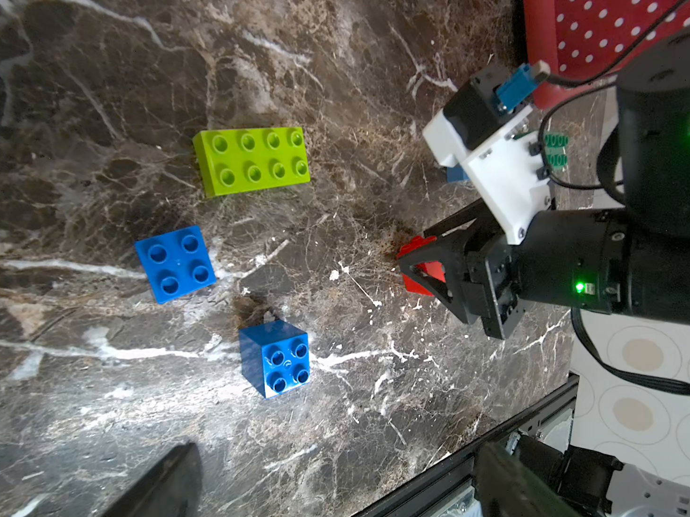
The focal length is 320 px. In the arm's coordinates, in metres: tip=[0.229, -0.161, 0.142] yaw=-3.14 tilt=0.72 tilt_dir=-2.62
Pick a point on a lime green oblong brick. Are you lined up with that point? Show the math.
Lime green oblong brick: pixel (247, 159)
Spot straight below the gripper: (207, 343)
Error right in the picture ~ 0.021 m
Error up in the picture ~ 0.104 m
Picture right, in the arm's axes = (cos(yaw), sin(yaw)) = (cos(-3.14), sin(-3.14)) = (-1.000, -0.002)
Picture up, in the arm's axes = (-sin(yaw), cos(yaw)) = (0.002, -1.000)
Move = error right * picture right + error up * picture up = 0.021 * (-1.000, -0.002) + 0.104 * (0.002, -1.000) = (-0.021, -0.104) m
Target = tip + move = (0.229, -0.161) + (-0.021, -0.104) = (0.208, -0.265) m
Distance to move = sqrt((-0.021)**2 + (-0.104)**2) = 0.106 m
Lined up (within 0.02 m)? 0.106 >= 0.02, so no
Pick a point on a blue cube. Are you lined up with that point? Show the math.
Blue cube: pixel (275, 342)
Spot straight below the gripper: (207, 343)
Error right in the picture ~ 0.029 m
Error up in the picture ~ 0.004 m
Picture right, in the arm's axes = (cos(yaw), sin(yaw)) = (cos(-3.14), sin(-3.14)) = (-1.000, -0.002)
Picture up, in the arm's axes = (-sin(yaw), cos(yaw)) = (0.002, -1.000)
Move = error right * picture right + error up * picture up = 0.029 * (-1.000, -0.002) + 0.004 * (0.002, -1.000) = (-0.029, -0.004) m
Target = tip + move = (0.229, -0.161) + (-0.029, -0.004) = (0.200, -0.165) m
Distance to move = sqrt((-0.029)**2 + (-0.004)**2) = 0.029 m
Lined up (within 0.02 m)? 0.029 >= 0.02, so no
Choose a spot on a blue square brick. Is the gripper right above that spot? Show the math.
Blue square brick: pixel (175, 260)
Spot straight below the gripper: (207, 343)
Error right in the picture ~ -0.019 m
Error up in the picture ~ 0.051 m
Picture right, in the arm's axes = (cos(yaw), sin(yaw)) = (cos(-3.14), sin(-3.14)) = (-1.000, -0.002)
Picture up, in the arm's axes = (-sin(yaw), cos(yaw)) = (0.002, -1.000)
Move = error right * picture right + error up * picture up = -0.019 * (-1.000, -0.002) + 0.051 * (0.002, -1.000) = (0.019, -0.051) m
Target = tip + move = (0.229, -0.161) + (0.019, -0.051) = (0.248, -0.212) m
Distance to move = sqrt(0.019**2 + (-0.051)**2) = 0.054 m
Lined up (within 0.02 m)? 0.054 >= 0.02, so no
